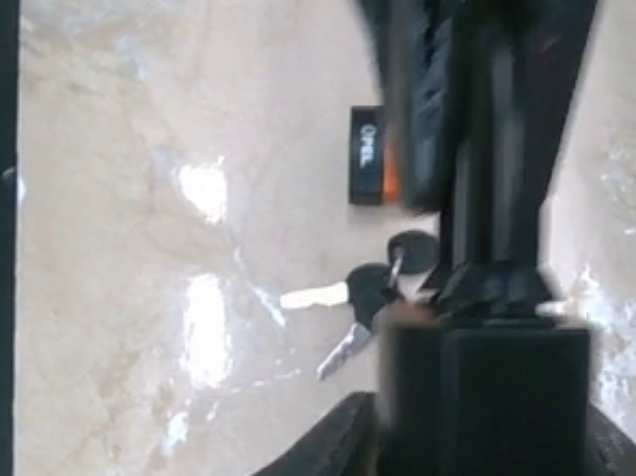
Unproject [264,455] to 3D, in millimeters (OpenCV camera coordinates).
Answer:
(-24, 97, 382)

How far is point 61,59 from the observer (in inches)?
18.31

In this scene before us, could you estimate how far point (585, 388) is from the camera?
3.53 inches

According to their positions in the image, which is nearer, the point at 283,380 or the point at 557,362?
the point at 557,362

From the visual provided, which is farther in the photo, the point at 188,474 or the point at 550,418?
the point at 188,474

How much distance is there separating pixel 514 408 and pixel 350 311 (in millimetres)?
311

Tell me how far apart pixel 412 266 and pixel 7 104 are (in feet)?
0.723

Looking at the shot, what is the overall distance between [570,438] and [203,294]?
0.332 meters

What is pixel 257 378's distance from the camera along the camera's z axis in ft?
1.294

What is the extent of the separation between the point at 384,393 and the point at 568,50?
49mm

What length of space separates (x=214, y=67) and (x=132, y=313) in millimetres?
131

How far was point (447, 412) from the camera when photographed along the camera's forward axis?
8.9 centimetres

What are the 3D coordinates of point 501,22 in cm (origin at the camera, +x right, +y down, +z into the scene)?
(2.2, -2.6, 10.3)

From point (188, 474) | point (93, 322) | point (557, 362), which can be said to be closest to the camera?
point (557, 362)

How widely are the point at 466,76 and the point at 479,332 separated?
0.034 m

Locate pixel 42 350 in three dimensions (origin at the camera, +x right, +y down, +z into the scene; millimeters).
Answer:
(-124, 52, 414)

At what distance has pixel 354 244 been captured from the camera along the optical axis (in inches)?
16.13

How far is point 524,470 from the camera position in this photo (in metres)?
0.089

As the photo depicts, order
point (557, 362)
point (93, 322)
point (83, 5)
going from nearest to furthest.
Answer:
1. point (557, 362)
2. point (93, 322)
3. point (83, 5)

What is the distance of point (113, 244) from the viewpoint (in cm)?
42.7

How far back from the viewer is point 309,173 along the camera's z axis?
42.5cm

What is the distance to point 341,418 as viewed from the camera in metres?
0.127

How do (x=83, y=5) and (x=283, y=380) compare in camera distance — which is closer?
(x=283, y=380)
